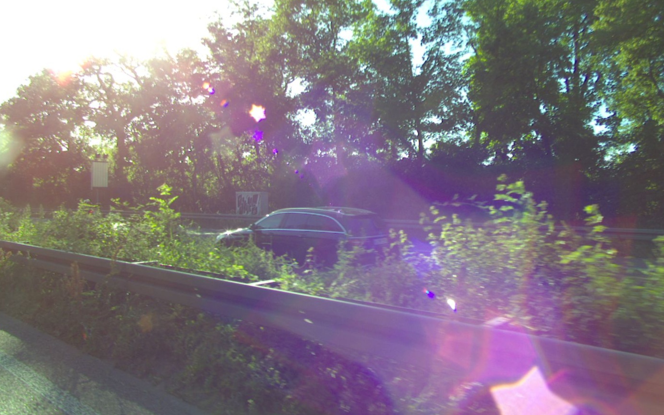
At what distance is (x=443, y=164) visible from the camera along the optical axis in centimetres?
2097

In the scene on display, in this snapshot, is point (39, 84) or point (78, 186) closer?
point (78, 186)

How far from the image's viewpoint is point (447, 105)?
18550 millimetres

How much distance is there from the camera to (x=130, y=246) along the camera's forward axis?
710cm

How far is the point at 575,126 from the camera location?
58.7 ft

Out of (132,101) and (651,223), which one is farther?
(132,101)

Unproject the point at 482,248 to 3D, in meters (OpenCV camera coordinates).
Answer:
(1.32, 0.35, 4.26)

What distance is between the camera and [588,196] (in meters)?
18.2

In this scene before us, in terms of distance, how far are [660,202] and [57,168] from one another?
44.5 metres

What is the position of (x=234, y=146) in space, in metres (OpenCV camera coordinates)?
(-6.28, -3.80, 30.21)

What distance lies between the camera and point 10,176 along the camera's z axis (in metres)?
54.0

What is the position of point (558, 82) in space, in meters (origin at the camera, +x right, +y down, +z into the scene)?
(7.92, -4.25, 16.88)

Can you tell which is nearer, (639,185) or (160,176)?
(639,185)

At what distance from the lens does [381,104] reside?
18.6 metres

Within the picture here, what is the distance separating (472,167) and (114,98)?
28023 millimetres

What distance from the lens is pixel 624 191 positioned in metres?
16.5

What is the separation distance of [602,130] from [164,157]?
24.0 m

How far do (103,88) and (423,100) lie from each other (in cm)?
3497

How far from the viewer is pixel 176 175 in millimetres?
38023

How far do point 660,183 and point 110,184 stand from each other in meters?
39.2

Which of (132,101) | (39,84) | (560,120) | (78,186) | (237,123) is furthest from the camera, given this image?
(39,84)

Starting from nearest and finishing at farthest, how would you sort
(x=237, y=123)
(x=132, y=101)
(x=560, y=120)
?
1. (x=560, y=120)
2. (x=237, y=123)
3. (x=132, y=101)

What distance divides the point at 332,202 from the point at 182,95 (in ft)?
52.6
